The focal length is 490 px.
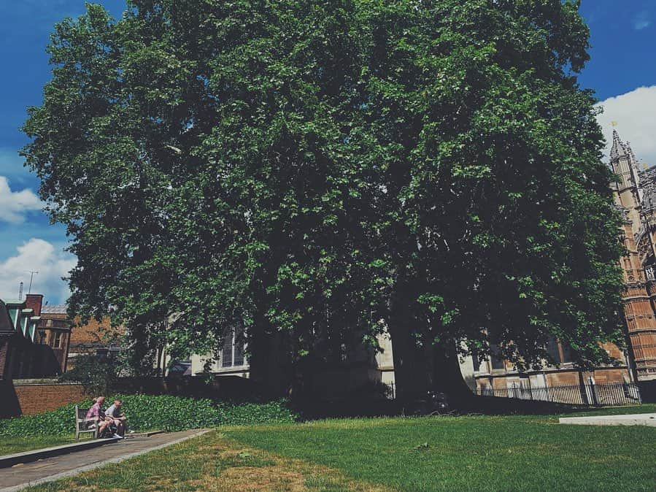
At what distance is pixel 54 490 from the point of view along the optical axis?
613 cm

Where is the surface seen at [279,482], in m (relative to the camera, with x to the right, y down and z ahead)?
(-0.65, 3.22, 6.68)

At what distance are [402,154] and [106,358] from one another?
56.1 feet

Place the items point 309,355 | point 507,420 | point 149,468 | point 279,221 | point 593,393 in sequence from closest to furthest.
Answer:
point 149,468
point 507,420
point 279,221
point 309,355
point 593,393

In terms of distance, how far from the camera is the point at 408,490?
592 cm

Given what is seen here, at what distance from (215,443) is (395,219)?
10615mm

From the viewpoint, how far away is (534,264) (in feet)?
61.3

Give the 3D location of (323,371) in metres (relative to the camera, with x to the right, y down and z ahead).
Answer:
(-0.33, 9.31, 36.56)

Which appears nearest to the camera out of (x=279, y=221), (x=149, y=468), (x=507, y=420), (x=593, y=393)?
(x=149, y=468)

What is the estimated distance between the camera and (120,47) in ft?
80.1

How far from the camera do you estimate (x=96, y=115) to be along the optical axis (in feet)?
78.1

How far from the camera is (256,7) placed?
72.8ft

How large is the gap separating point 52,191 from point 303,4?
50.7ft

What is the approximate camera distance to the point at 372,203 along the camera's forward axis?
2006 cm

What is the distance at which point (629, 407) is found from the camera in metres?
26.5

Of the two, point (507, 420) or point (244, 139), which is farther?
point (244, 139)

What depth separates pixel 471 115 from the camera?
59.4ft

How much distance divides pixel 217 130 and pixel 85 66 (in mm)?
9372

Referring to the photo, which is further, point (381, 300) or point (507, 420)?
point (381, 300)

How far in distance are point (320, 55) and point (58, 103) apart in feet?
40.4

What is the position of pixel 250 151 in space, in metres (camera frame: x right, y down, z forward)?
(-2.89, -3.53, 18.34)

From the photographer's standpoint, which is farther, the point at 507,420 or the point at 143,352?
the point at 143,352

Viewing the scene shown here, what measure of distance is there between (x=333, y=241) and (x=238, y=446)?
9.31 m
